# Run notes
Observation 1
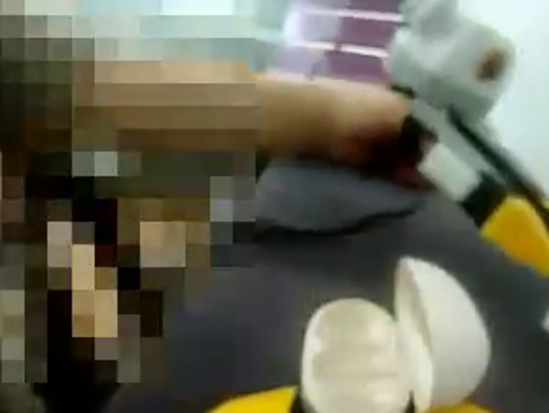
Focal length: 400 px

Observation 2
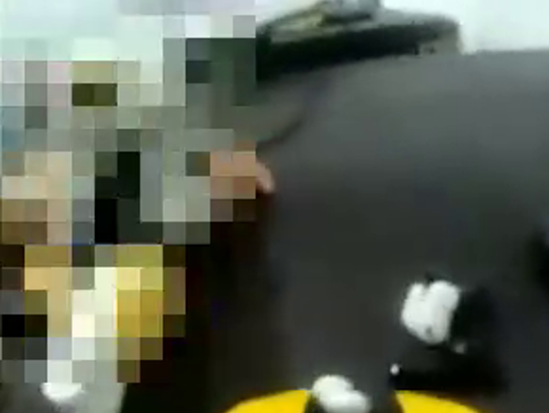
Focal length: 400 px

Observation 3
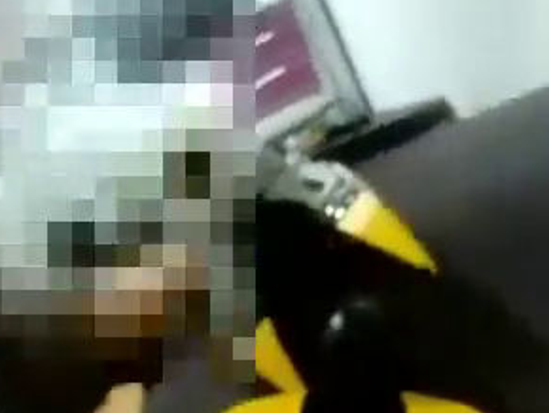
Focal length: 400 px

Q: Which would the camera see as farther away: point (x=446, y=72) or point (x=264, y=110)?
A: Point (x=446, y=72)
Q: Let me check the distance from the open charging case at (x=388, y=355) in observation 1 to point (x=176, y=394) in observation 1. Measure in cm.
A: 7.3 cm
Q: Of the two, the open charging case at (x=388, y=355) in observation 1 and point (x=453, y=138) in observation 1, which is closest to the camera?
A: The open charging case at (x=388, y=355) in observation 1
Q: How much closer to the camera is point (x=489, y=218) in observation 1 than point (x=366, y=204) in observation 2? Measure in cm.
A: 3.6 cm
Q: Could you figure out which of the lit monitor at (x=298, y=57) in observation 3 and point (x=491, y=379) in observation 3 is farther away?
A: The lit monitor at (x=298, y=57) in observation 3
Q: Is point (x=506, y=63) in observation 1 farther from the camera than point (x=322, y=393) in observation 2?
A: Yes
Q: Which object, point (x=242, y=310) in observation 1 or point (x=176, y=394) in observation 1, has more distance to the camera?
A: Point (x=242, y=310) in observation 1
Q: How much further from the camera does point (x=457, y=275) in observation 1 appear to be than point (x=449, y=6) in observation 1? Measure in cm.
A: 4.5 cm
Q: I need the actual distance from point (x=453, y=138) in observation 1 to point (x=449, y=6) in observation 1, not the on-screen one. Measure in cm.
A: 8.6 cm
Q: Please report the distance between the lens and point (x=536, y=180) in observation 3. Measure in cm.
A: 24.1 cm
